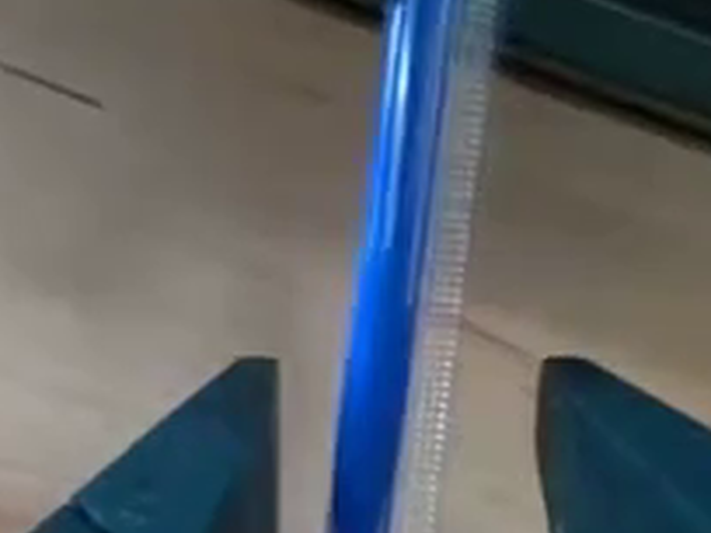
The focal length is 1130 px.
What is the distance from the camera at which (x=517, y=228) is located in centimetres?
11.4

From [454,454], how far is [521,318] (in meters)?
0.01

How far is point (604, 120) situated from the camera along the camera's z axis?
0.11m

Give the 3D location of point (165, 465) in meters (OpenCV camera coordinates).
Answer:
(-0.013, 0.014, 0.080)

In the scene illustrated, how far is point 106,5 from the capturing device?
0.11 meters

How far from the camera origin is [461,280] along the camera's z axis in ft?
0.37

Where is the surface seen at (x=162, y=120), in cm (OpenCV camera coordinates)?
(-1.9, -1.5, 11.0)

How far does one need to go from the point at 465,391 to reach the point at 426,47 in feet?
0.12

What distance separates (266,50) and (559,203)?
33mm

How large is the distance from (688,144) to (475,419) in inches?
1.39

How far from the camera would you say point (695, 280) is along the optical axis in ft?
0.38

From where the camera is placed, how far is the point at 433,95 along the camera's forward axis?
0.335 ft

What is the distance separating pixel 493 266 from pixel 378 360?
1.7 centimetres

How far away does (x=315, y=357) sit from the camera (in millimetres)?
114

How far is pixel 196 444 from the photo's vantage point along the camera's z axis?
0.08m

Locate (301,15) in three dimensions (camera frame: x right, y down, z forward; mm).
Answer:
(-5, -25, 110)

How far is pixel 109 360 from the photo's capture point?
0.11 m
